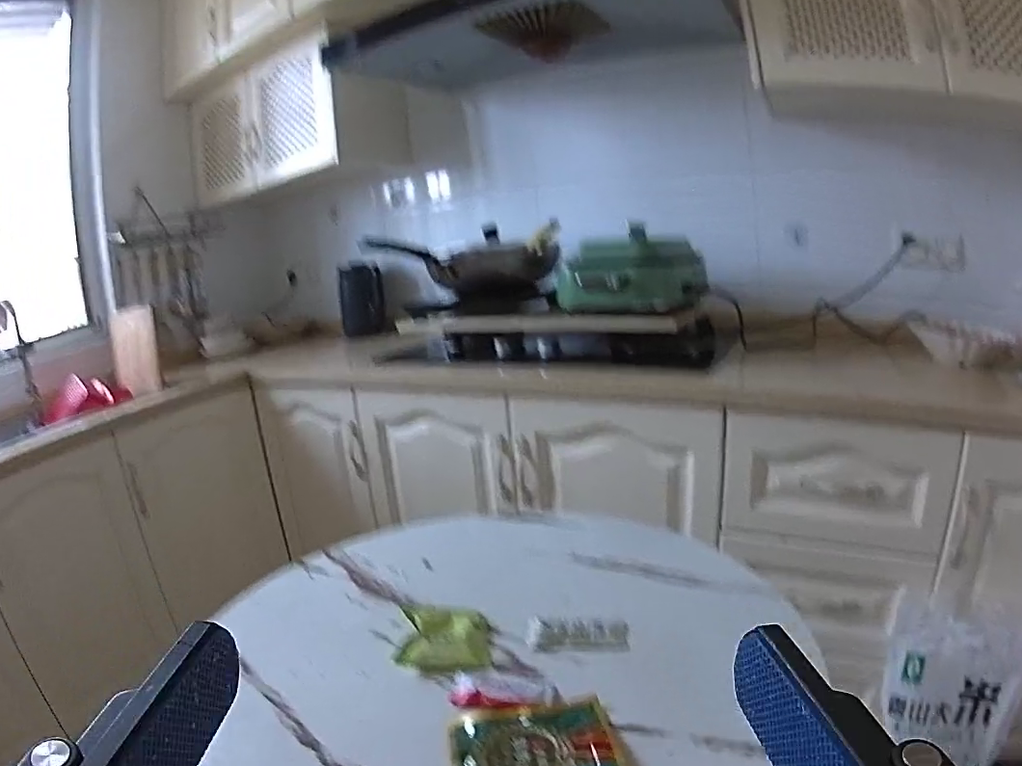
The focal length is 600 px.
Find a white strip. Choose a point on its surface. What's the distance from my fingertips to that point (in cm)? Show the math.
Where the fingertips would meet: pixel (485, 622), depth ≈ 12.9 cm
White strip: pixel (577, 634), depth ≈ 51.3 cm
Ahead = object depth − fingertip depth = 51.3 − 12.9 = 38.4 cm
Right of the fingertips ≈ 8.5 cm
Down from the fingertips ≈ 12.1 cm
Distance = √(ahead² + right² + down²) = √(38.4² + 8.5² + 12.1²) = 41.1 cm
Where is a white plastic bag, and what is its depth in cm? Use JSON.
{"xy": [955, 683], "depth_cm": 71.9}
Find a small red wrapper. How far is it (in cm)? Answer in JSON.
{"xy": [488, 688], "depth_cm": 45.7}
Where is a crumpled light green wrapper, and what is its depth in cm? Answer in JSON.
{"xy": [443, 637], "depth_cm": 52.0}
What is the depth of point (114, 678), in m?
1.281
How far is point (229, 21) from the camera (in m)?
1.403
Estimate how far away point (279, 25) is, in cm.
130.9
